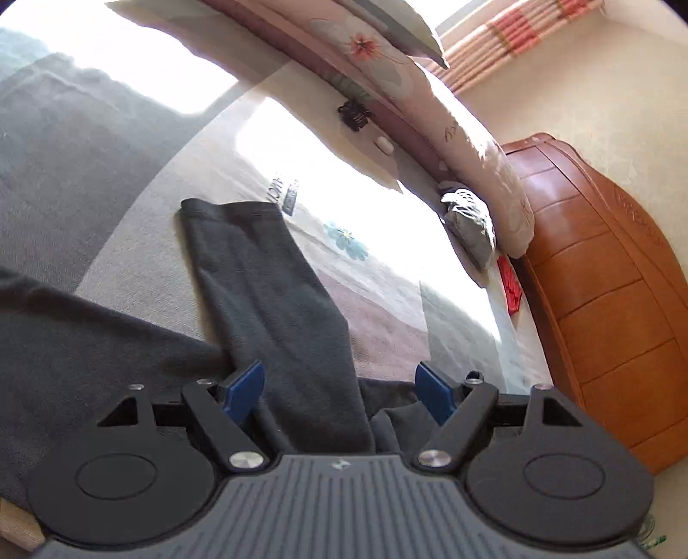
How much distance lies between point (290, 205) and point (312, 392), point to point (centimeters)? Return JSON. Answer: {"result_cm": 20}
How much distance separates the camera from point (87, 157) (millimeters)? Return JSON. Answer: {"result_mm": 174}
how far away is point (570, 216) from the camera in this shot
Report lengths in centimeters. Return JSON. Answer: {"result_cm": 108}
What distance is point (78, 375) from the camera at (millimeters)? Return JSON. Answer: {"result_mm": 120}
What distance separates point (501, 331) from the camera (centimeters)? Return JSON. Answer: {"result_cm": 63}
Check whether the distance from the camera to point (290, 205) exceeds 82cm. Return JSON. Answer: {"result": false}
